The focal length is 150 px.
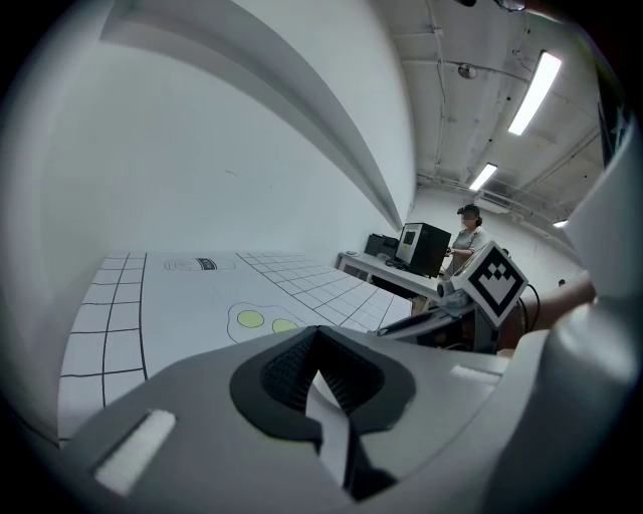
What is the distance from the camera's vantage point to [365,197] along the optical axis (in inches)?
49.91

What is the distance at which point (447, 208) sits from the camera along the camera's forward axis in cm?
341.4

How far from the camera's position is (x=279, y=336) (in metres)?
0.09

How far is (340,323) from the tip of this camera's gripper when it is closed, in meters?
0.21

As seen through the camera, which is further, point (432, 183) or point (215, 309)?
point (432, 183)

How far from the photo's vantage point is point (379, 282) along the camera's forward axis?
1.91 metres

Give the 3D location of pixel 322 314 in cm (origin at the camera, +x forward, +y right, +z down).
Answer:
(31.4, 0.4, 12.6)

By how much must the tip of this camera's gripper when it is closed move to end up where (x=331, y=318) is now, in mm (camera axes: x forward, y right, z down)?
(198, 15, 80)

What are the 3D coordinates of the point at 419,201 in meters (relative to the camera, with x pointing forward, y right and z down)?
(3.812, 2.884, -1.595)

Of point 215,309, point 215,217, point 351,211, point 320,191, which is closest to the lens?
point 215,309

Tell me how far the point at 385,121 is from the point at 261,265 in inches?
48.57

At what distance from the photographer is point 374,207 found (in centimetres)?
153.2

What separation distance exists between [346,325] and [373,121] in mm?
1028

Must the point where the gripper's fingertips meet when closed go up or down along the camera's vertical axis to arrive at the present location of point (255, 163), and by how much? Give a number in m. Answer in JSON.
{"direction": "up", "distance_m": 0.372}

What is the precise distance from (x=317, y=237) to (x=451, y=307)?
0.80 metres

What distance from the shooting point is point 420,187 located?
12.340 feet

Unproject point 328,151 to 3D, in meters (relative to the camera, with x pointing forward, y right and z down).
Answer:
(0.693, 0.041, -0.544)

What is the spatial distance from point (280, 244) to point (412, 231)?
4.019 ft

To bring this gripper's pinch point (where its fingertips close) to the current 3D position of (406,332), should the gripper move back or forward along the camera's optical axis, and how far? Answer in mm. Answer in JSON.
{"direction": "forward", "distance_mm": 34}

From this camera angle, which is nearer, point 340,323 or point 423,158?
point 340,323

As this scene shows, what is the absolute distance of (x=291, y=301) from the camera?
32.9cm

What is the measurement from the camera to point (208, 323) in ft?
0.61

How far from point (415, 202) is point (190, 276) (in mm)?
5004

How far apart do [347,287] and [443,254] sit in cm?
120.1

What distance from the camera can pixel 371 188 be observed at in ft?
4.27

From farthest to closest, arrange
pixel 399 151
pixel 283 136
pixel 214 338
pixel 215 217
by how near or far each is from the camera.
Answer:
pixel 399 151 → pixel 283 136 → pixel 215 217 → pixel 214 338

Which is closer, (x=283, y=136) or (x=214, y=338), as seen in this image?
(x=214, y=338)
